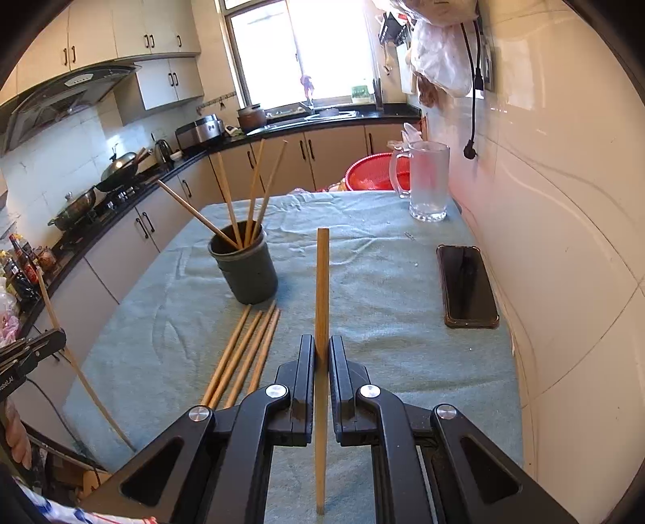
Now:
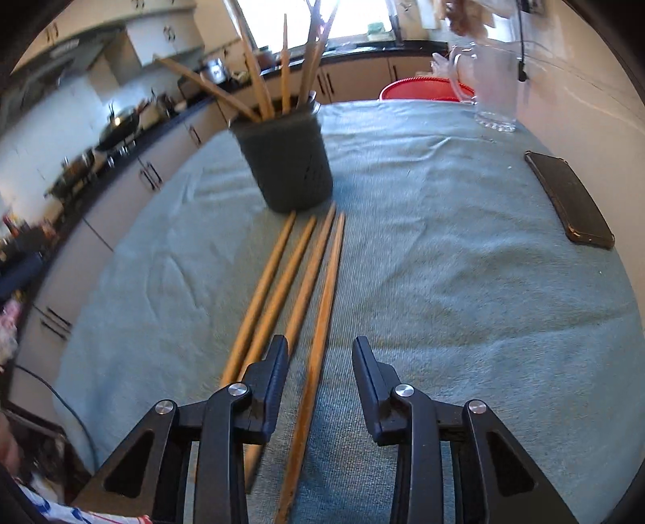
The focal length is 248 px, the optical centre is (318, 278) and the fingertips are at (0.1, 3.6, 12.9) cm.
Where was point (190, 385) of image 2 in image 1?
[182, 405]
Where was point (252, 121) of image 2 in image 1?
[227, 247]
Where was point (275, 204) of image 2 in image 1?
[239, 298]
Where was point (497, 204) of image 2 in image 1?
[388, 302]
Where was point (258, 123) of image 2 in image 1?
[230, 252]
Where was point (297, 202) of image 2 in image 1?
[252, 299]
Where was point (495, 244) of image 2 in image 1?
[371, 334]
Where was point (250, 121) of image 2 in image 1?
[226, 246]
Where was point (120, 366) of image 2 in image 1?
[133, 391]
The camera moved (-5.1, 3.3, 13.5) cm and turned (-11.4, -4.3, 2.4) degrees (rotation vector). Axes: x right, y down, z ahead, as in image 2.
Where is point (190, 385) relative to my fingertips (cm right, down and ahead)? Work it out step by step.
Match in image 1: (182, 405)
Lens distortion: too large to triangulate
Estimated depth ≈ 15.4 cm
Right of the camera ≈ -9.5 cm
Down from the camera ≈ 7.9 cm
Offset = (right, down, depth) - fingertips = (-9.5, 7.9, 15.4) - (0.1, 3.6, 12.9) = (-9.6, 4.3, 2.5) cm
Between the fingers? no
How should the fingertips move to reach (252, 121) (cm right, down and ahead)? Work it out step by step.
Match in image 1: (227, 247)
Lens distortion: too large to triangulate
Estimated depth ≈ 19.2 cm
Right of the camera ≈ -6.2 cm
Down from the camera ≈ -14.7 cm
Offset = (right, down, depth) - fingertips = (-6.2, -14.7, 19.2) - (0.1, 3.6, 12.9) = (-6.3, -18.3, 6.3) cm
Between the fingers? no
